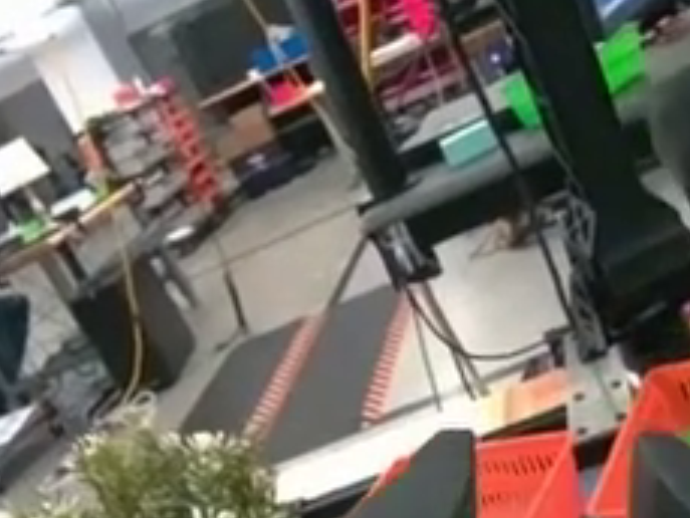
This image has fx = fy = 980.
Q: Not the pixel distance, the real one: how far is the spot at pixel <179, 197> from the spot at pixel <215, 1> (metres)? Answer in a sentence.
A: From the spot at pixel <179, 197> to the spot at pixel <215, 1> it is 0.98 metres.
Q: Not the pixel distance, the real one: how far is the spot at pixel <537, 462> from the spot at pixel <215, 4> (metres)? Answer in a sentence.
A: From the spot at pixel <537, 462> to the spot at pixel <215, 4> it is 4.60 metres.
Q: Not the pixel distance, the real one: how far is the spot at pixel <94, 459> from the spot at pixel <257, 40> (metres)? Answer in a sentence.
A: From the spot at pixel <94, 459> to the spot at pixel <257, 40> it is 4.72 metres.
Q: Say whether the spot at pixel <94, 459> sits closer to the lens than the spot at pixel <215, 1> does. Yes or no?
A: yes
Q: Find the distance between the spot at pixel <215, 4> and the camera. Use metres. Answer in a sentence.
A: In this image, the depth of the spot at pixel <215, 4> is roughly 4.98 metres.
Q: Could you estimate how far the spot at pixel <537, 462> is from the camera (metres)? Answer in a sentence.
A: The camera is separated from the spot at pixel <537, 462> by 0.66 metres.
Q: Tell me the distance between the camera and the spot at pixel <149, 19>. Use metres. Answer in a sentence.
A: The depth of the spot at pixel <149, 19> is 4.92 metres.
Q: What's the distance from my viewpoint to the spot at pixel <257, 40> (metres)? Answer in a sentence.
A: The spot at pixel <257, 40> sits 5.03 metres from the camera.
